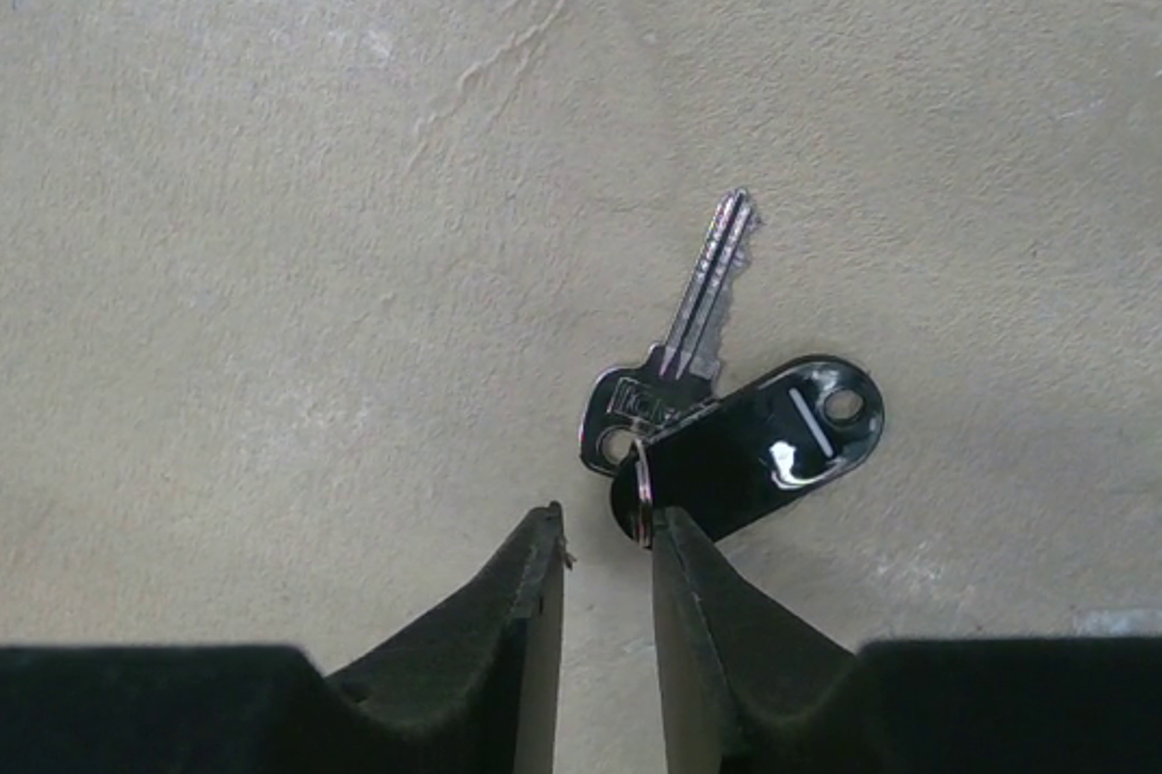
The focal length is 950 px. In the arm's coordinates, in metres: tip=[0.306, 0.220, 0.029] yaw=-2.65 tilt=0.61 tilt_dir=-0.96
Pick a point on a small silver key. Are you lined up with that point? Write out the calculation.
Small silver key: at (644, 391)
Spot straight below the gripper: (616, 474)
Gap right in the picture ≈ 0.005 m
Gap up in the picture ≈ 0.014 m
Picture right, in the arm's axes = (cos(yaw), sin(yaw)) = (cos(-2.65), sin(-2.65)) = (-0.882, -0.472)
Picture up, in the arm's axes = (-sin(yaw), cos(yaw)) = (0.472, -0.882)
Move = gap right × picture right + gap up × picture up = 0.005 × (-0.882, -0.472) + 0.014 × (0.472, -0.882) = (0.002, -0.015) m
Goal = tip + move = (0.306, 0.220) + (0.002, -0.015) = (0.308, 0.205) m
Length of the move = √(0.002² + (-0.015)²) = 0.015 m
Lined up (within 0.02 m)? 0.015 < 0.02, so yes
